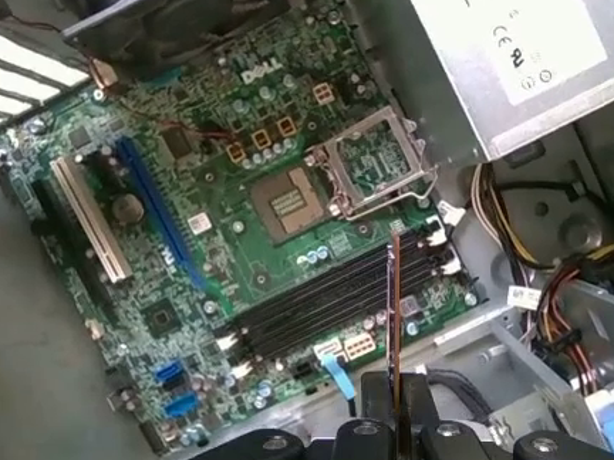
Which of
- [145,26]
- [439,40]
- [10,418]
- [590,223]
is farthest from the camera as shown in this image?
[590,223]

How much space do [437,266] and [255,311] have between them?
0.399 feet

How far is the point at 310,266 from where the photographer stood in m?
0.37

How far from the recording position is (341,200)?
362 millimetres

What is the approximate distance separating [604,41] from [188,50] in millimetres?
205

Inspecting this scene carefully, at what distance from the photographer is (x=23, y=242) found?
0.37m

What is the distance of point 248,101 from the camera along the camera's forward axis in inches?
14.39

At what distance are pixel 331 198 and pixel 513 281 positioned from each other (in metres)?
0.14

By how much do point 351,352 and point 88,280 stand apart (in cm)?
17.8

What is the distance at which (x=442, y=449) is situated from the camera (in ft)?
0.35

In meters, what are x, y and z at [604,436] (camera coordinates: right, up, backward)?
(0.120, -0.084, -0.215)

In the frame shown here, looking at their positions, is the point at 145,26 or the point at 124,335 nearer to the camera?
the point at 145,26

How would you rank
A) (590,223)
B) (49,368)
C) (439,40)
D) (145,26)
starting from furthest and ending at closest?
(590,223) → (49,368) → (145,26) → (439,40)

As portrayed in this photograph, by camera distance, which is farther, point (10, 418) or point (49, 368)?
point (49, 368)

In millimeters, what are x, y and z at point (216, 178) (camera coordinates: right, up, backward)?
(-58, 33, -371)

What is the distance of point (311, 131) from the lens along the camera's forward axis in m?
0.36

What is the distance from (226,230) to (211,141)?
2.31 inches

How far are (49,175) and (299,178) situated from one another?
0.16 metres

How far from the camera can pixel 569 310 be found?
346 mm

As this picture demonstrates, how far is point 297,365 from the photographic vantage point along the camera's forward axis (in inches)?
14.47

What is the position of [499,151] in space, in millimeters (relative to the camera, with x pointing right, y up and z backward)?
(77, 32, -219)

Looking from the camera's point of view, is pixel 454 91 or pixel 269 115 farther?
pixel 269 115

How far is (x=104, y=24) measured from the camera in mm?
234
